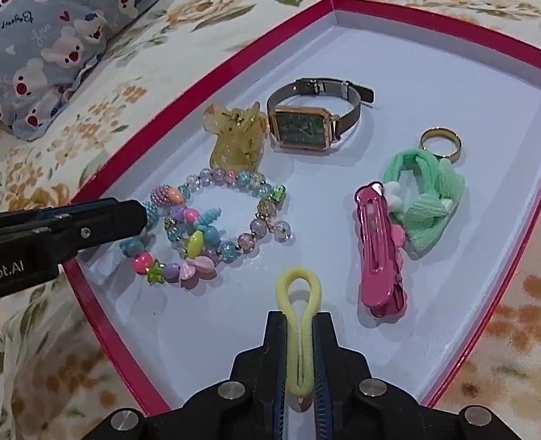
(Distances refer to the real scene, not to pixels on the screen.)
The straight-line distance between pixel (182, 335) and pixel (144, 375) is 1.0 inches.
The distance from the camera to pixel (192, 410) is 2.7 inches.
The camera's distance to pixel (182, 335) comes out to 5.8 inches.
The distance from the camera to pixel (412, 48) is 8.4 inches.
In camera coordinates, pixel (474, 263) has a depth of 4.9 inches.
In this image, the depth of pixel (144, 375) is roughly 5.4 inches.
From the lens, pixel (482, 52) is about 7.2 inches away.
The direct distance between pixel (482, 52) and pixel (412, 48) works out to 2.1 inches.
